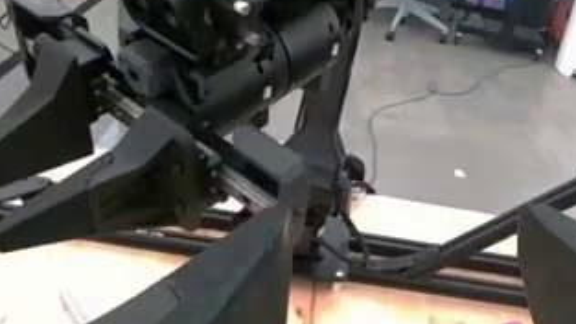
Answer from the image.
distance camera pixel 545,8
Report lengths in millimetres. roughly 3741 millimetres
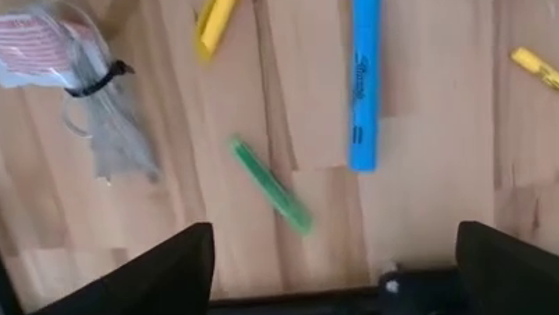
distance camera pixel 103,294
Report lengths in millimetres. roughly 70 millimetres
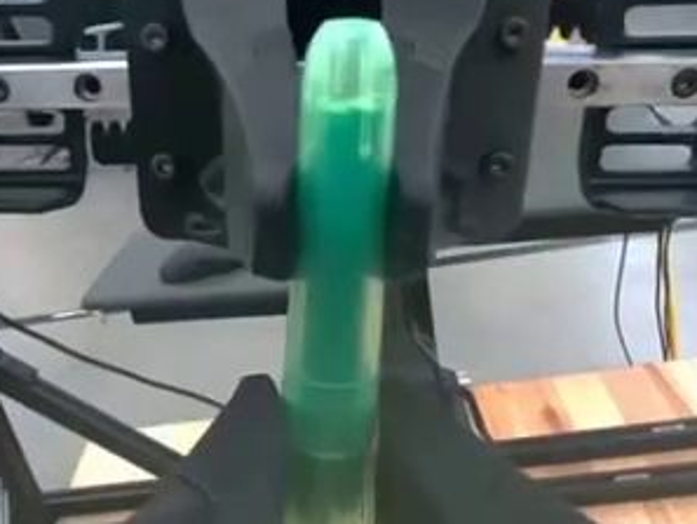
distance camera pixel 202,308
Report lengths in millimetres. roughly 1003 millimetres
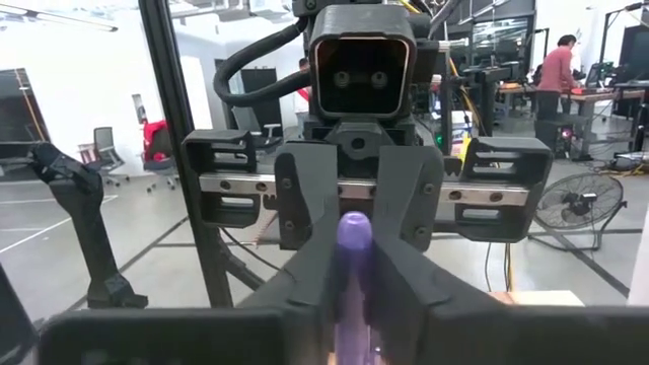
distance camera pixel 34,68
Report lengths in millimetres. roughly 4646 millimetres
